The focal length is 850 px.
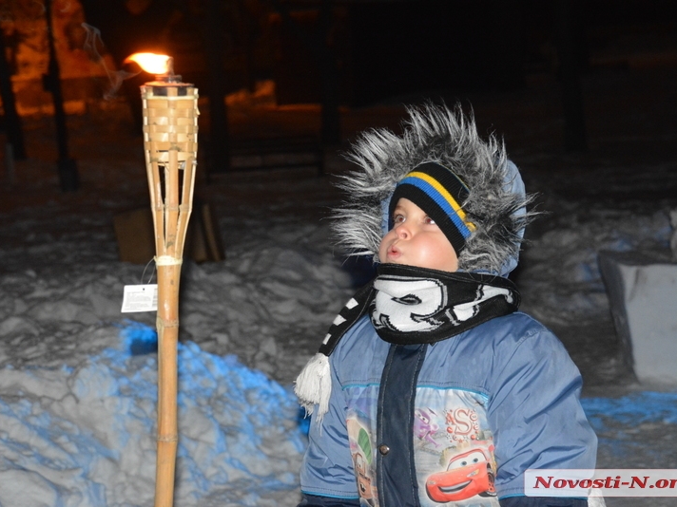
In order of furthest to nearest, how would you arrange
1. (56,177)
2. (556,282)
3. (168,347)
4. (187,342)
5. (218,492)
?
(56,177)
(556,282)
(187,342)
(218,492)
(168,347)

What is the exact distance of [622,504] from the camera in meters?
4.26

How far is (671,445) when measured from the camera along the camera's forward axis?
4.86 meters

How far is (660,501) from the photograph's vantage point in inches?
170

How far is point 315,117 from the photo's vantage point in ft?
86.8

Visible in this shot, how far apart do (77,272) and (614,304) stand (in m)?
4.46

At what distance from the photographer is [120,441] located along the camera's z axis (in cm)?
458

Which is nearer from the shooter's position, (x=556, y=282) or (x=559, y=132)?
(x=556, y=282)

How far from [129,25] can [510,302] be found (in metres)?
20.6

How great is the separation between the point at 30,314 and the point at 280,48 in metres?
25.4

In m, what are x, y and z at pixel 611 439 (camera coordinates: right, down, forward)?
(1.60, 1.09, 4.99)

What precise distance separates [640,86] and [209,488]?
79.0ft

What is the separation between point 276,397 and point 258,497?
1102 mm

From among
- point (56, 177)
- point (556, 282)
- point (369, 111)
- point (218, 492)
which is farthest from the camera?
point (369, 111)

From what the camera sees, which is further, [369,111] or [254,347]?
[369,111]

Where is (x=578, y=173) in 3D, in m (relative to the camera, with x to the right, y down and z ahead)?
(3.84, -1.28, 13.64)

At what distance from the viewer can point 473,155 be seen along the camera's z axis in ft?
7.08

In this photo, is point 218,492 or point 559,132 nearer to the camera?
point 218,492

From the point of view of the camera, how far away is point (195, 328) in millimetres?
6477

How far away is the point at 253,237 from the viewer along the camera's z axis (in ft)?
31.0

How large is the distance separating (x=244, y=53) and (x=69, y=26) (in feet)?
23.4

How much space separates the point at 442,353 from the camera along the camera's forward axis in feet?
6.77

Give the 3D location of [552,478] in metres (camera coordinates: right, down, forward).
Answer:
(0.48, 0.50, 1.90)
